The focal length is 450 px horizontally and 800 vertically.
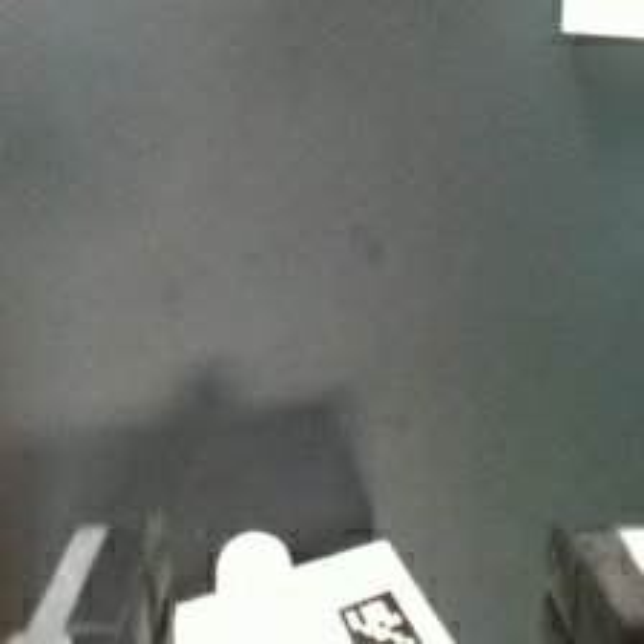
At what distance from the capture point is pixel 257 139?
13.7 centimetres

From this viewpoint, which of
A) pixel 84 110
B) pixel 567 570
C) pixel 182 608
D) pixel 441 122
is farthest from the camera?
pixel 441 122

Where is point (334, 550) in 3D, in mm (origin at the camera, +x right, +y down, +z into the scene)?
(3, 47, 163)

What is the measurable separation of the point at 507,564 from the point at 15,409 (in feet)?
0.615

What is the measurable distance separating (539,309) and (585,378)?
38 mm

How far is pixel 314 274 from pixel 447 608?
101 mm

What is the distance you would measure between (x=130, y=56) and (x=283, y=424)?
2.97 inches

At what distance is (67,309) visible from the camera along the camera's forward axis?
0.396ft

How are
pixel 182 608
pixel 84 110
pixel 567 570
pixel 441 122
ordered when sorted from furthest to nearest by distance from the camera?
pixel 441 122, pixel 182 608, pixel 84 110, pixel 567 570

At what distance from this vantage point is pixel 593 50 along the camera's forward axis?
0.190 m

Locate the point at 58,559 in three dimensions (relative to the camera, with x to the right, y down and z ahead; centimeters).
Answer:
(-7.4, 3.8, 12.6)

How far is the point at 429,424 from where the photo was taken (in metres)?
0.175

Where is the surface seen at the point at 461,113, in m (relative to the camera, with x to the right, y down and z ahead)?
(0.049, -0.042, 0.166)

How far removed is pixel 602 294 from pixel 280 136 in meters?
0.159

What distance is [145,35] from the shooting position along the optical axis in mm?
122

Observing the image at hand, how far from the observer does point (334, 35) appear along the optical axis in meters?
0.143

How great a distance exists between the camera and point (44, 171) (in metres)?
0.116

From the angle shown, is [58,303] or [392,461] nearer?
[58,303]

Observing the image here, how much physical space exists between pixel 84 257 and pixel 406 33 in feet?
0.350

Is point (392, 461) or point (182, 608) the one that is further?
point (392, 461)

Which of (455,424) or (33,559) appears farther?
(455,424)

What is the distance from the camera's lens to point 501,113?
17.4cm

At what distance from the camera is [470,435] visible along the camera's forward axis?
0.184 metres
